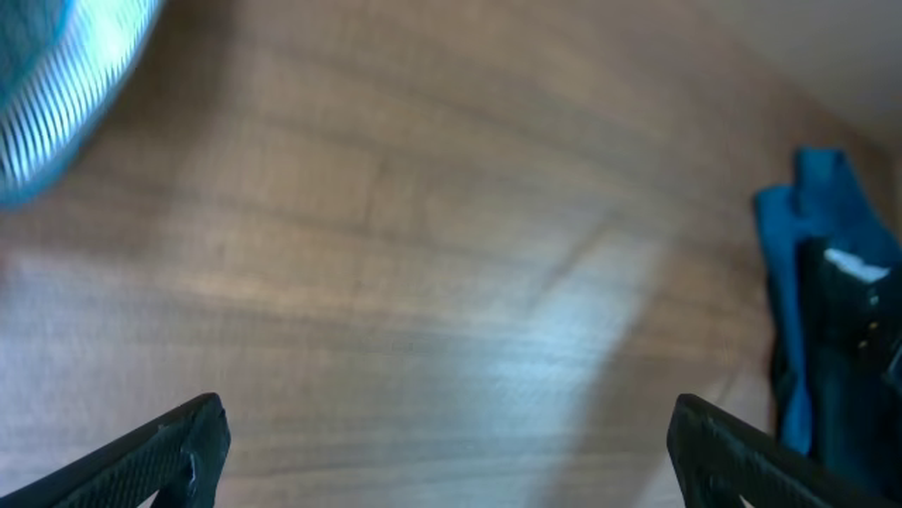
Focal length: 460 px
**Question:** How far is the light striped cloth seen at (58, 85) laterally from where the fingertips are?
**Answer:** 12.9 cm left

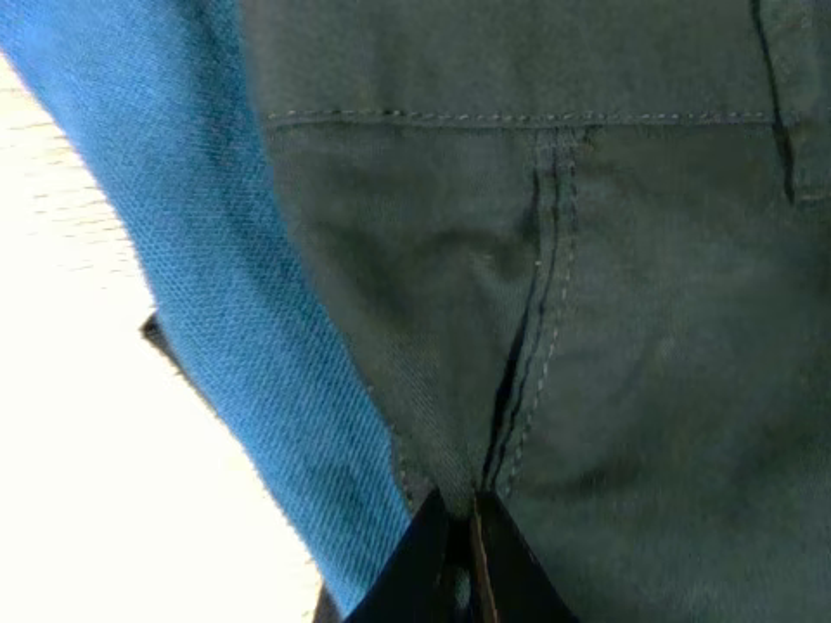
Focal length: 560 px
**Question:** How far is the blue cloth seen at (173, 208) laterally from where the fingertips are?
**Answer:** 5.0 cm left

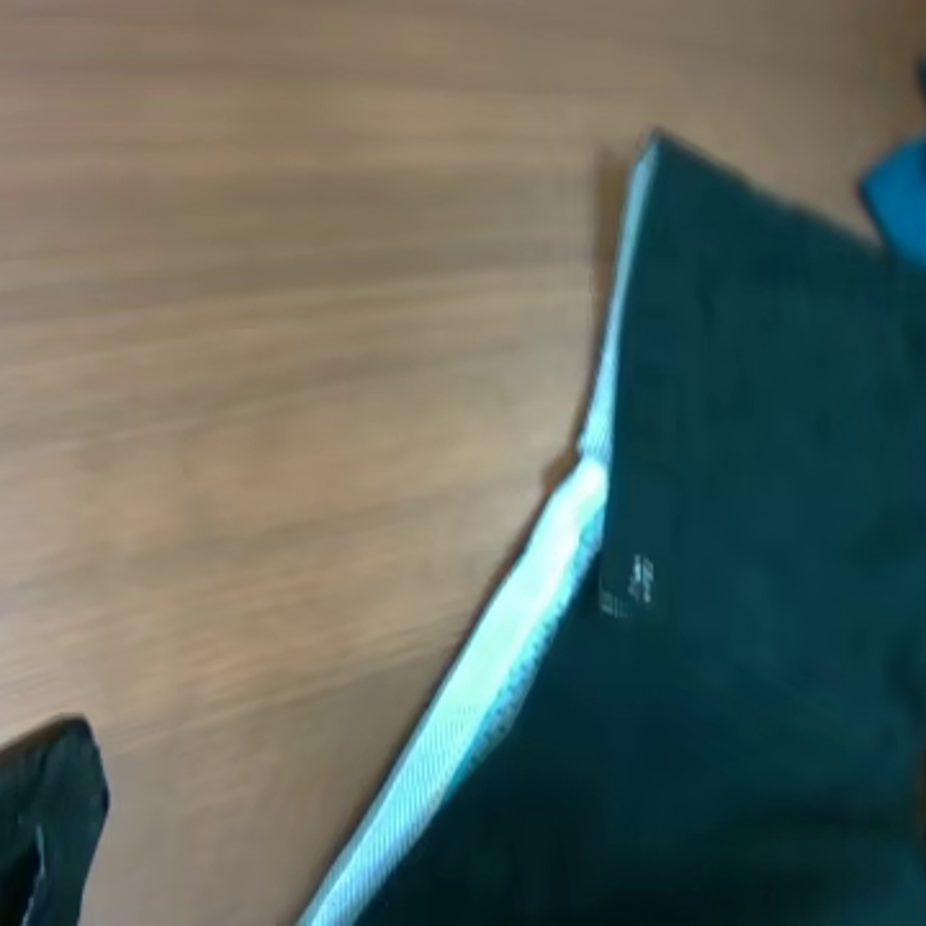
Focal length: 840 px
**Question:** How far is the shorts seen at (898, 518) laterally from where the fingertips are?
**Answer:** 20.6 cm right

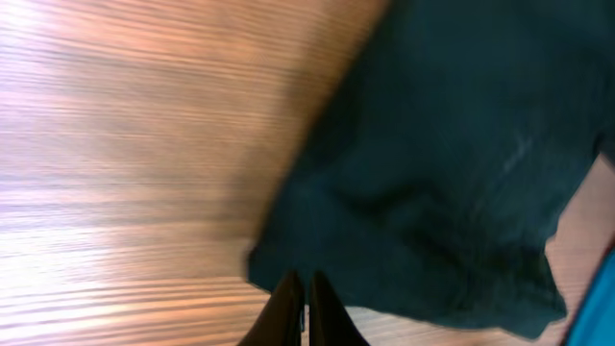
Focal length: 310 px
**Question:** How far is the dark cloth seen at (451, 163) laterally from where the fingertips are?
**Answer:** 10.5 cm right

